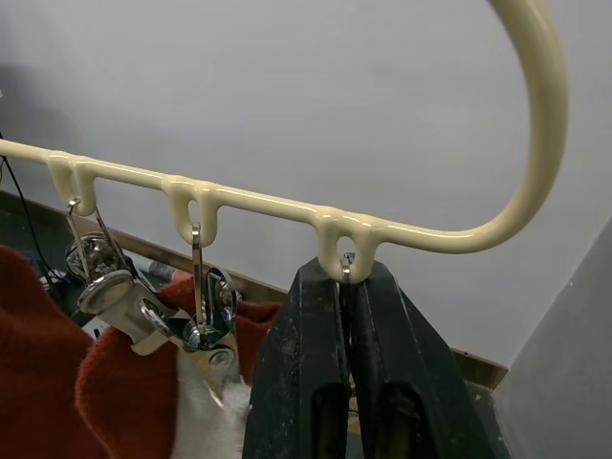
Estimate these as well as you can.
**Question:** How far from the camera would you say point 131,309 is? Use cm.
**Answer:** 9.8 cm from the camera.

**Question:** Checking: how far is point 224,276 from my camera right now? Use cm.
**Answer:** It's about 10.9 cm away.

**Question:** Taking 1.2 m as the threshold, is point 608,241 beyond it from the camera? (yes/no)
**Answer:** No

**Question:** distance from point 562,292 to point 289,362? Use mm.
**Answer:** Just about 934 mm.

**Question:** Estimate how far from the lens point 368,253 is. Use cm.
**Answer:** Maybe 7.9 cm.

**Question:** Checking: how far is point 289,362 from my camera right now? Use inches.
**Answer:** 2.5 in or so.

